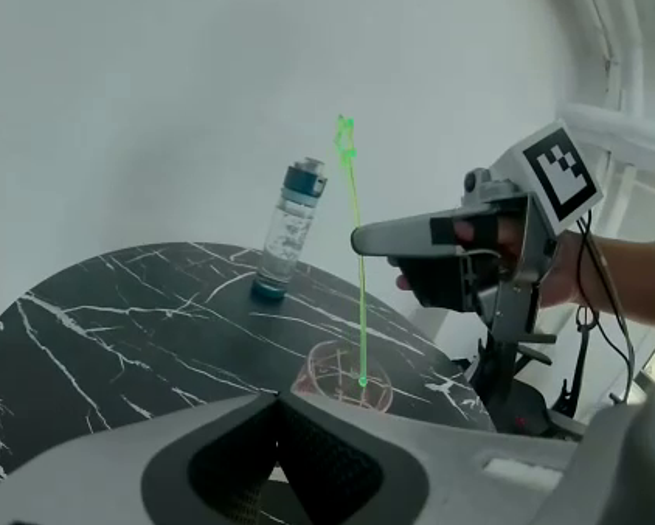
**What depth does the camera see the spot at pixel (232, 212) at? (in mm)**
640 mm.

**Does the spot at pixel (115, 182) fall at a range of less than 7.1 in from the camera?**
No.

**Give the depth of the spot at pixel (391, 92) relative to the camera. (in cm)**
69.7 cm.

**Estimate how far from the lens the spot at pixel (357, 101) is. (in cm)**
66.8 cm.

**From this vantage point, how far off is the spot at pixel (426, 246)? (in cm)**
16.8 cm.

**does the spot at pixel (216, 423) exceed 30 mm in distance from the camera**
Yes.

